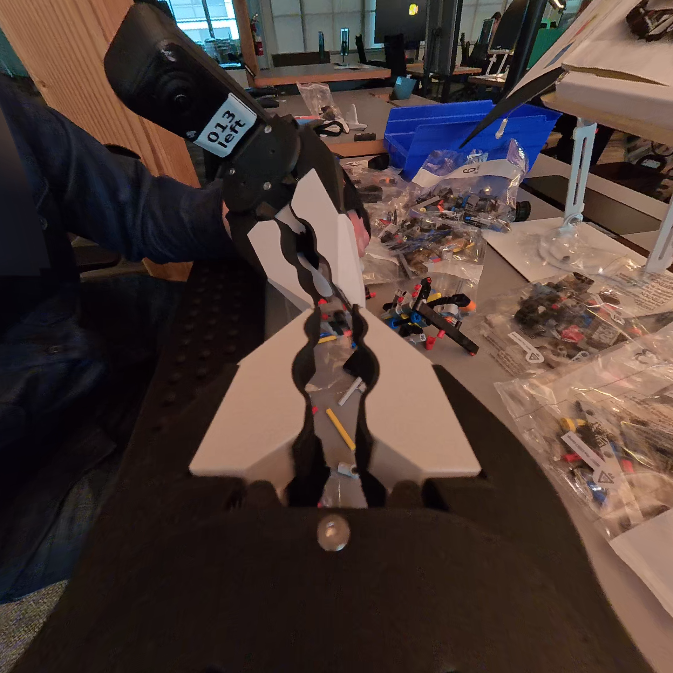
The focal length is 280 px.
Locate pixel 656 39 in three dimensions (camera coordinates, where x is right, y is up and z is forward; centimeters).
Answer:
(27.5, 25.5, 24.3)

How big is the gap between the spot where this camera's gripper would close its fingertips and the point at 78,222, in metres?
0.38

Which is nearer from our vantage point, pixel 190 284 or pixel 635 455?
pixel 635 455

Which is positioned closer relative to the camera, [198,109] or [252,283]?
[198,109]

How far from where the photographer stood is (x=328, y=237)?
170mm

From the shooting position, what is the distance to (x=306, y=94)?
903 millimetres

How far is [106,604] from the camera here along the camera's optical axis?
4.1cm

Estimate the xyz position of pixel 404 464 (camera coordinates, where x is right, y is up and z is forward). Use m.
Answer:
(0.016, -0.030, 0.065)

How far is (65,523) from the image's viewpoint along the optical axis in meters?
0.29

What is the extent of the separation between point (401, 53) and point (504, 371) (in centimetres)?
484.6

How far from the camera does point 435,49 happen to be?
1.41m

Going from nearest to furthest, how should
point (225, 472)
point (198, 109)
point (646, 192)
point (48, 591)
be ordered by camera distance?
point (225, 472) → point (198, 109) → point (48, 591) → point (646, 192)

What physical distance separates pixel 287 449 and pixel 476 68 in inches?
204.24

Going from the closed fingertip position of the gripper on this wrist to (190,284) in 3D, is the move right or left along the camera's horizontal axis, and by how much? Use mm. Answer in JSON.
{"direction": "left", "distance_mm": 179}

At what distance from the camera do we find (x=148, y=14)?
12.9 centimetres

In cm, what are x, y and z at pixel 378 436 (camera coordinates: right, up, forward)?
(1.1, -2.5, 7.1)

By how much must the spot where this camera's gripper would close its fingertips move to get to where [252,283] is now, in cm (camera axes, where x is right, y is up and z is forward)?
(-10.3, 5.0, 18.9)

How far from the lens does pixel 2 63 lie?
2304 mm

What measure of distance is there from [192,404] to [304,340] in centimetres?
4.2

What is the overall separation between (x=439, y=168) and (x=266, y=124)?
1.481 feet

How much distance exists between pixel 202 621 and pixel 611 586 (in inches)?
9.08

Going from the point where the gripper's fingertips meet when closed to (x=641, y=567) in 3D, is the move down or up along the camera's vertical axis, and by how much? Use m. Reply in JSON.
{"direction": "down", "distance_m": 0.143}

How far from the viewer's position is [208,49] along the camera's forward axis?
4.11m

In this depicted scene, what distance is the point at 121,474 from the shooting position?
0.20 meters

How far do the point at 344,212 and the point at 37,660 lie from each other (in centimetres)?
18.3

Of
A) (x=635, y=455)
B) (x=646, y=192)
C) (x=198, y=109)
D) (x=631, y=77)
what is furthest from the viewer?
(x=646, y=192)
